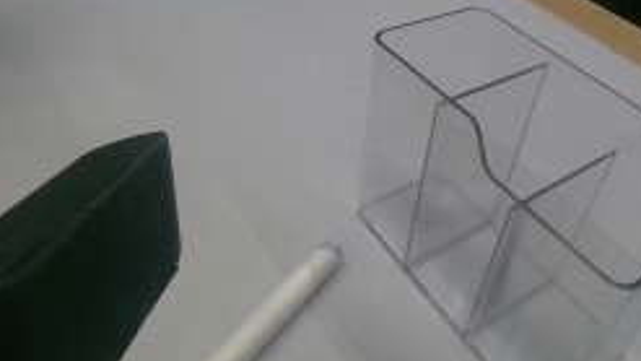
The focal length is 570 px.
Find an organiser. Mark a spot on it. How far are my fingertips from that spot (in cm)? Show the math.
Where the fingertips would meet: pixel (420, 149), depth ≈ 11.2 cm
Organiser: pixel (471, 157), depth ≈ 19.1 cm
Forward = object depth - fingertip depth = 19.1 - 11.2 = 7.9 cm
Right of the fingertips ≈ 2.3 cm
Down from the fingertips ≈ 0.7 cm
Straight-line distance = √(forward² + right² + down²) = √(7.9² + 2.3² + 0.7²) = 8.3 cm
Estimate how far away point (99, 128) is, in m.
0.309
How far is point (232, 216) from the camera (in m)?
0.272
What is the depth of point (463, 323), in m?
0.231
